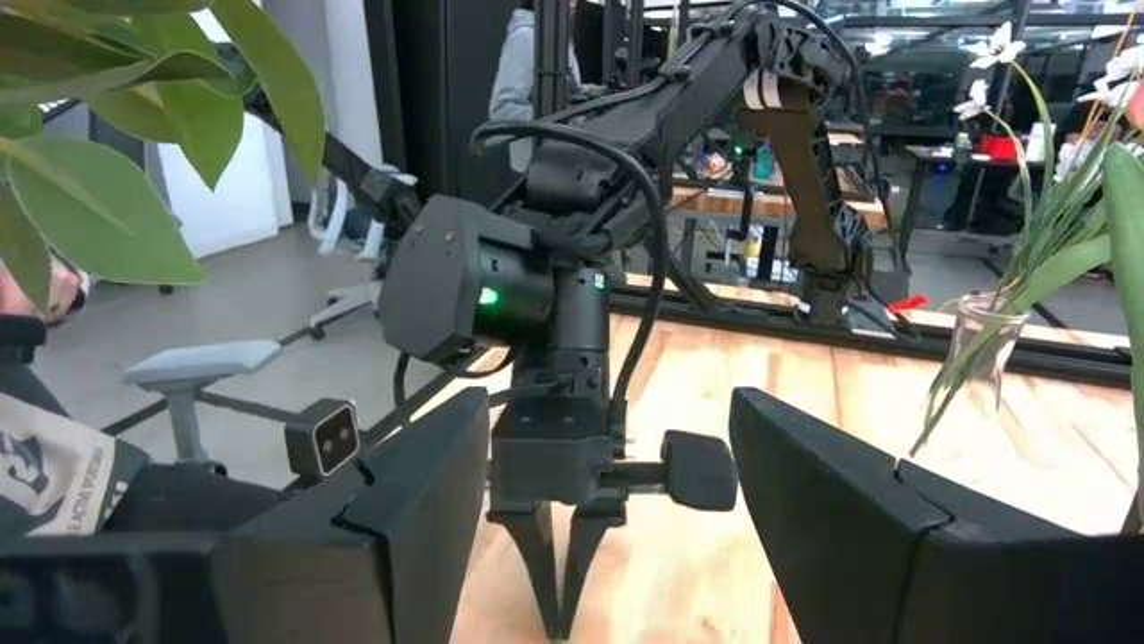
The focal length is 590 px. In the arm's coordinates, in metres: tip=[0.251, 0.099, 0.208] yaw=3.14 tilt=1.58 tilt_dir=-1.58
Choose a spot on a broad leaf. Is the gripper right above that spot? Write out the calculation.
Broad leaf: at (25, 258)
Where the gripper would land: below the picture
Gap right in the picture ≈ -0.097 m
Gap up in the picture ≈ -0.007 m, ignoring height (the point only appears above the landing spot because of the viewpoint)
Picture right, in the arm's axes = (cos(yaw), sin(yaw)) = (cos(3.14), sin(3.14)) = (-1.000, 0.002)
Picture up, in the arm's axes = (-sin(yaw), cos(yaw)) = (-0.002, -1.000)
Move = gap right × picture right + gap up × picture up = -0.097 × (-1.000, 0.002) + (-0.007) × (-0.002, -1.000) = (0.097, 0.007) m
Target = tip + move = (0.251, 0.099) + (0.097, 0.007) = (0.348, 0.106) m
Length of the move = √(0.097² + 0.007²) = 0.097 m
Lined up (within 0.02 m)? 0.097 ≥ 0.02, so no
